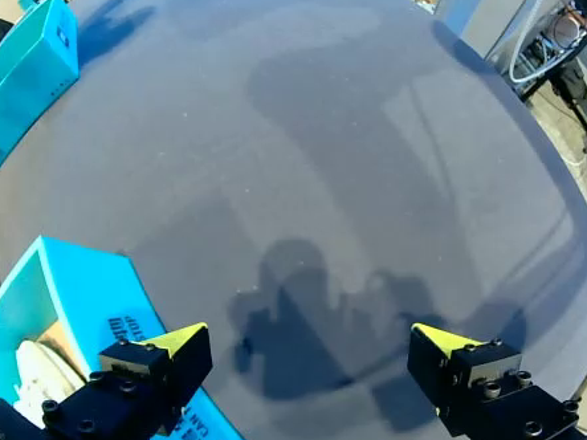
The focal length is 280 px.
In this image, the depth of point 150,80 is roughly 36 centimetres.
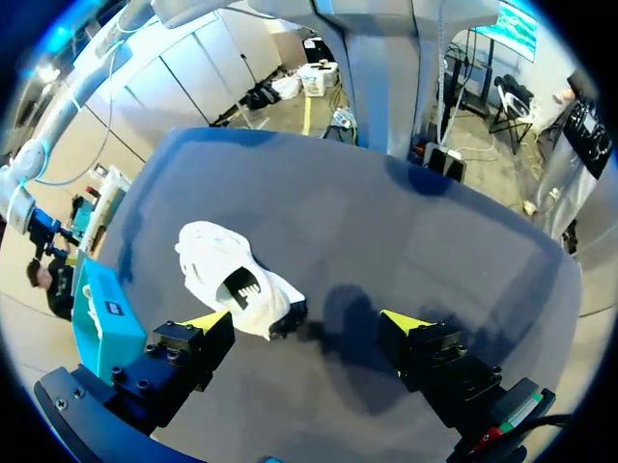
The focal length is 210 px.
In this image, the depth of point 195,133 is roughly 63 centimetres.
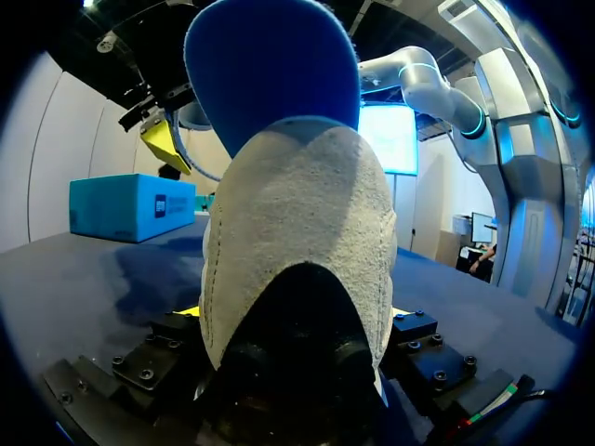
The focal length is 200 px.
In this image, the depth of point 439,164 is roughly 235 centimetres.
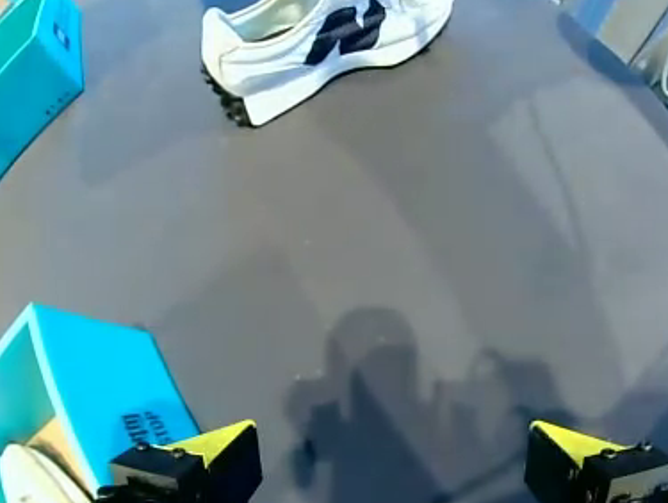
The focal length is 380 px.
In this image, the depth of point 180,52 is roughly 43 centimetres.
